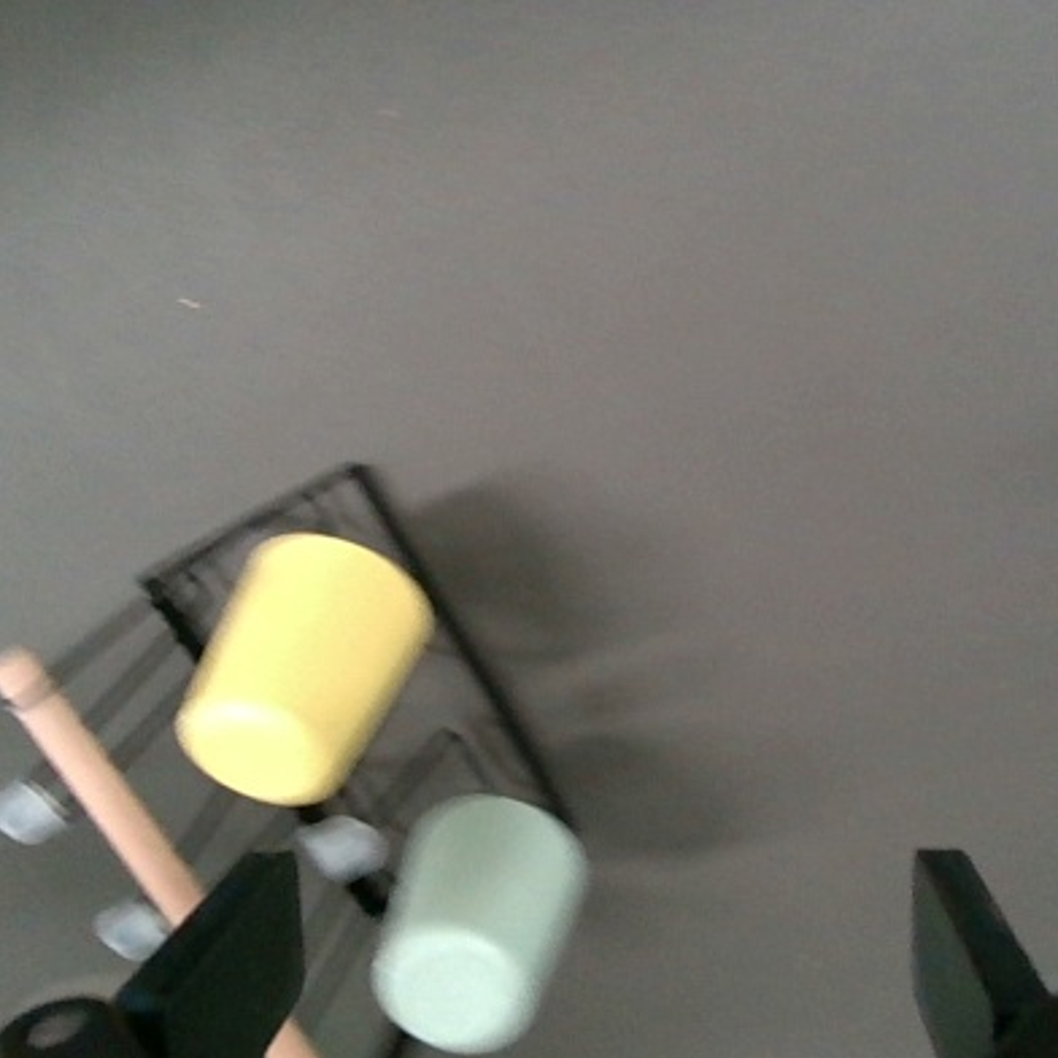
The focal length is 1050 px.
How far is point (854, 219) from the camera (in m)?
0.448
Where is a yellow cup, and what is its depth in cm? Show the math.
Position in the image: (327, 622)
Edge pixels: (242, 791), (363, 549)
Span in pixels = √((363 − 242)² + (791 − 549)²) = 271 px
Real span ≈ 10.2 cm
Distance from the camera = focal length × real span / span in pixels = 1050 × 10.2 / 271 = 39.5 cm
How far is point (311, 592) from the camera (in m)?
0.404
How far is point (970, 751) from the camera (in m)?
0.529
